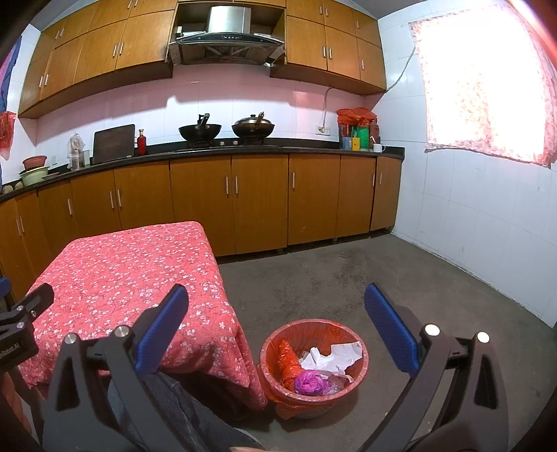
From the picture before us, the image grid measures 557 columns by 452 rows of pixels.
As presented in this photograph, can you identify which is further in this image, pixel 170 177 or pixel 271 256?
pixel 271 256

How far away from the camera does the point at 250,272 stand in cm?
135.0

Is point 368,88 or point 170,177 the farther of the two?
point 368,88

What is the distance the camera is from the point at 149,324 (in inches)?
2.97

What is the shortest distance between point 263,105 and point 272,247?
1.242 m

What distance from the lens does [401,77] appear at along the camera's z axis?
1415 millimetres

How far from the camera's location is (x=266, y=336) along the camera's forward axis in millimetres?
844

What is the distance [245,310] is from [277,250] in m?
0.673

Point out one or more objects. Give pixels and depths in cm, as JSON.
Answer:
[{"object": "bare concrete floor", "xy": [348, 278], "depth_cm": 125.8}, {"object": "pink-purple wad", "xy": [310, 381], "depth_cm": 41.1}, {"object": "orange wrapper", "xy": [289, 362], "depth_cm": 50.7}]

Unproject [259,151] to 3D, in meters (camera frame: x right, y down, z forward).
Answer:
(-0.111, -0.467, 1.267)

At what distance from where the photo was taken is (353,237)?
6.154 ft

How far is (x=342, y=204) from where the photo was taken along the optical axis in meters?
1.603

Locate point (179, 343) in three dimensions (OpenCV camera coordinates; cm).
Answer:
(-14.4, 17.1, 25.6)

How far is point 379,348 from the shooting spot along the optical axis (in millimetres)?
733

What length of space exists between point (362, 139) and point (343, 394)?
6.781ft

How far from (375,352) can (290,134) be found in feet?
5.956

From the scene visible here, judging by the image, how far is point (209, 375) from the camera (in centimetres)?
29.5

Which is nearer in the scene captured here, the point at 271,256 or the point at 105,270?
the point at 105,270
